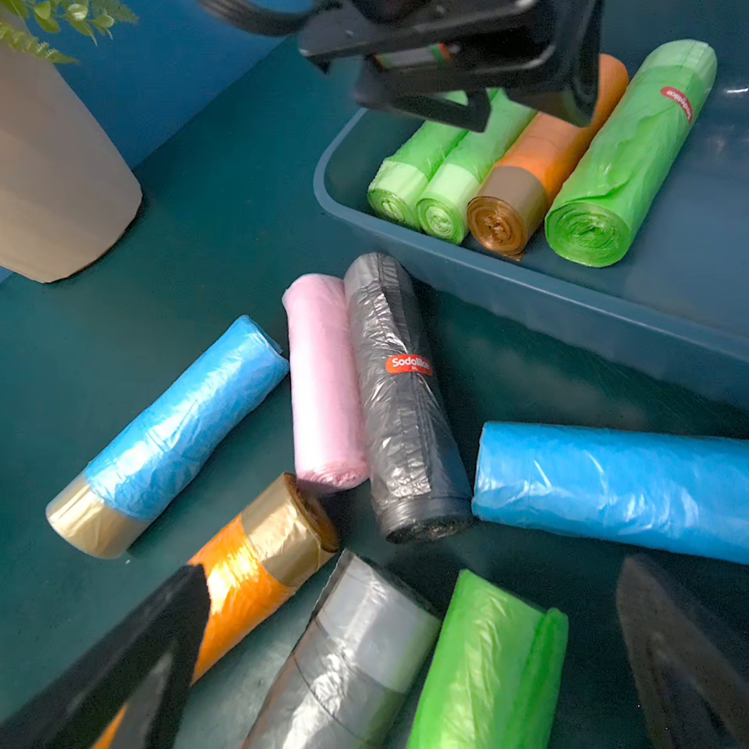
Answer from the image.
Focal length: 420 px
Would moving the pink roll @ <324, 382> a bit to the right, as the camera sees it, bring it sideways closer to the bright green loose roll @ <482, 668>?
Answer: Yes
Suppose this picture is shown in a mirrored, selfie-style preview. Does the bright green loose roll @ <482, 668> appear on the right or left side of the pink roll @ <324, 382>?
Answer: Left
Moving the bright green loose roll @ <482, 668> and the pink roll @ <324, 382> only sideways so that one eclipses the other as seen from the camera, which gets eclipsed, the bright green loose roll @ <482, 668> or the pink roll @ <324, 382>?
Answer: The pink roll
